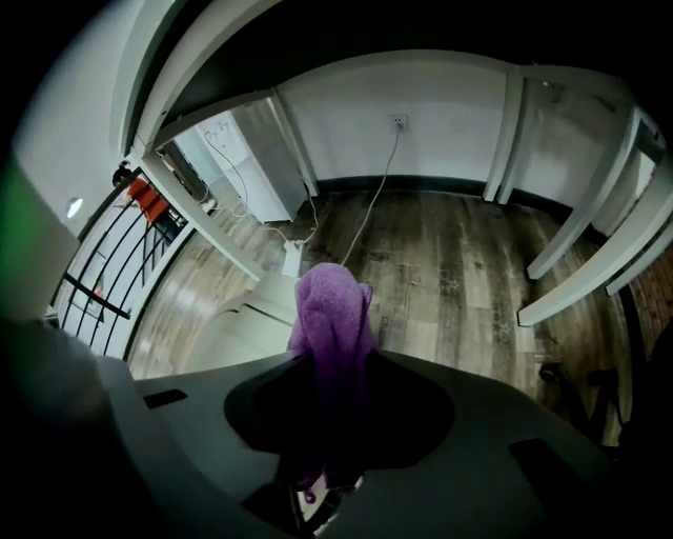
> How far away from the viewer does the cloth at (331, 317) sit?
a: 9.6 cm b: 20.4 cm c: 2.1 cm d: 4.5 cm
a
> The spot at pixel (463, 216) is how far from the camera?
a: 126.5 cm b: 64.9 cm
b
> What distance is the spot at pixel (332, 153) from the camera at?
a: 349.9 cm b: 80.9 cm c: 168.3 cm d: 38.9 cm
b
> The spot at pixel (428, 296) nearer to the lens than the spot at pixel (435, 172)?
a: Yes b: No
a
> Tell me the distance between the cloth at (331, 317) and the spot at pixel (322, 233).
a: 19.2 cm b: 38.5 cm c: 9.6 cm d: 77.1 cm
d
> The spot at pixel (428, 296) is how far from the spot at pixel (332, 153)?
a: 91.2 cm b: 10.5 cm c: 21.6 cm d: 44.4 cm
a
